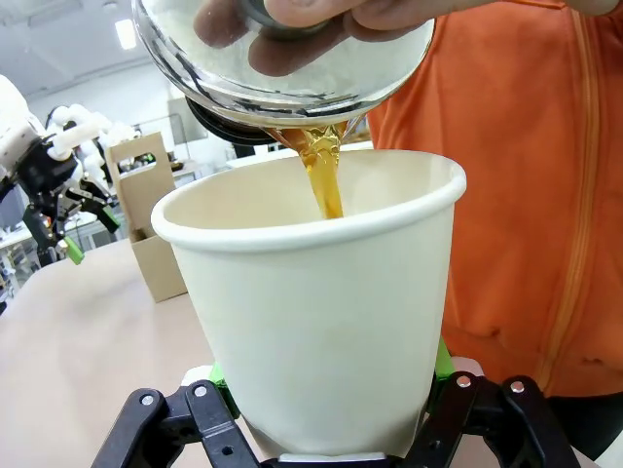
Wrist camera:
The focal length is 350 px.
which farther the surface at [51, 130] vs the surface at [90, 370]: The surface at [51, 130]
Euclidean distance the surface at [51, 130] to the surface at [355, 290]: 2.26 m
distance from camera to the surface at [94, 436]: 0.23 m
